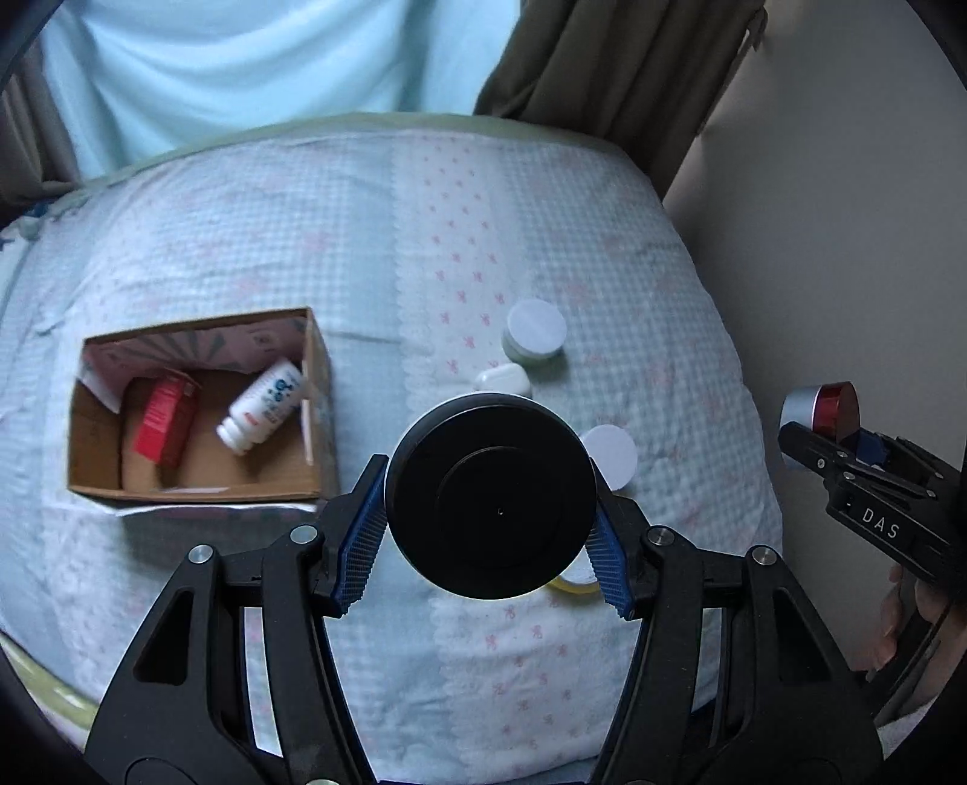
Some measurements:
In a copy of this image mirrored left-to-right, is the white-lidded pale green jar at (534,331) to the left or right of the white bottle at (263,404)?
left
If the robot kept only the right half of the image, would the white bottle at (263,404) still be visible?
no
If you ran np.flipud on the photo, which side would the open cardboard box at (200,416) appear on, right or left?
left
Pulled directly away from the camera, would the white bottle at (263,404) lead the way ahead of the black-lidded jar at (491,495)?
yes
